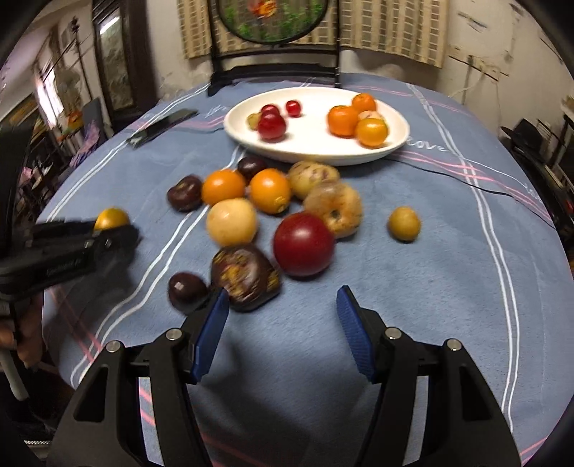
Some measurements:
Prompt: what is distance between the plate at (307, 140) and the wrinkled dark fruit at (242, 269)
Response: Roughly 8.0 in in a straight line.

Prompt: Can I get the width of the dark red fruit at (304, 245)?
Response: Maybe 1.5 in.

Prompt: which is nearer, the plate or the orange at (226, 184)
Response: Going with the orange.

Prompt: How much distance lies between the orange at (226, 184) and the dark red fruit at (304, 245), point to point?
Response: It's about 3.5 in.

